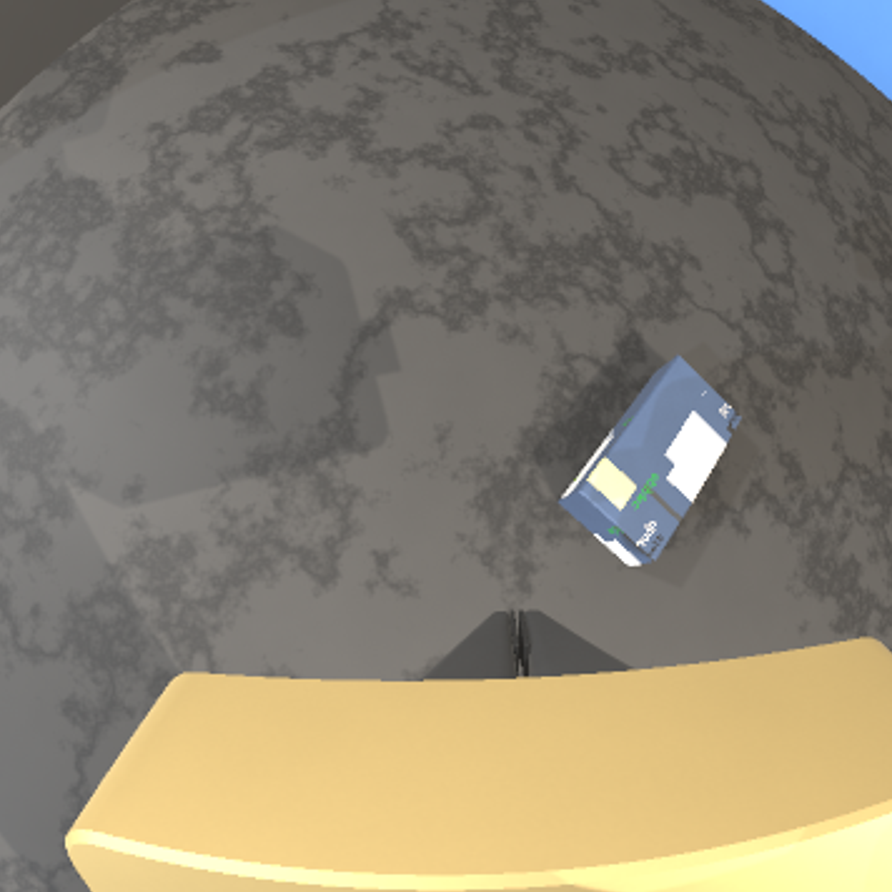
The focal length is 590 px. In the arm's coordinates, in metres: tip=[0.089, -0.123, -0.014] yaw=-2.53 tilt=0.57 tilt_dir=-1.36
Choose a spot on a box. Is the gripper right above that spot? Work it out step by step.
Box: pixel (652, 464)
Where the gripper would land: (450, 625)
Error right in the image ≈ 0.078 m
Error up in the image ≈ 0.059 m
Image right, in the arm's axes = (cos(yaw), sin(yaw)) = (cos(-2.53), sin(-2.53)) = (-0.819, -0.574)
Image up, in the arm's axes = (-sin(yaw), cos(yaw)) = (0.574, -0.819)
Move = error right × image right + error up × image up = 0.078 × (-0.819, -0.574) + 0.059 × (0.574, -0.819) = (-0.030, -0.093) m
Goal = tip + move = (0.089, -0.123) + (-0.030, -0.093) = (0.059, -0.216) m
Length of the move = √((-0.030)² + (-0.093)²) = 0.098 m
Lined up (within 0.02 m)? 0.098 ≥ 0.02, so no
